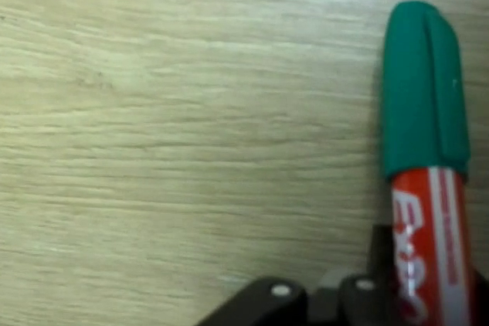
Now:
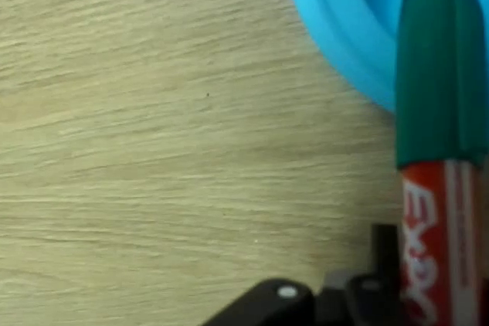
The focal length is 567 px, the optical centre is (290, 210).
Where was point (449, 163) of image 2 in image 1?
moved
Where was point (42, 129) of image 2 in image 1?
out of view
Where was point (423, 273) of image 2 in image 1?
moved
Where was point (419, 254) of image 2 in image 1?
moved
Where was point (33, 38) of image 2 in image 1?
out of view
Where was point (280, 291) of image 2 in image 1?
on the gripper
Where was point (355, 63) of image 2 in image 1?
out of view
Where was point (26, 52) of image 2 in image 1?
out of view
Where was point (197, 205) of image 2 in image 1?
out of view
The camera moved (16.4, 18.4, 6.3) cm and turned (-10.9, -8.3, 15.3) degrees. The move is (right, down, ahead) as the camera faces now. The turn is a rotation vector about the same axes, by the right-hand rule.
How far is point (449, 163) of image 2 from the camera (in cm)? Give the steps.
In image 1: it moved, so can't triangulate
Depth by eye: about 12.7 cm
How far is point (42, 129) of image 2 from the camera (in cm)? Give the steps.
In image 1: out of view, so can't triangulate
Depth by eye: about 25.7 cm
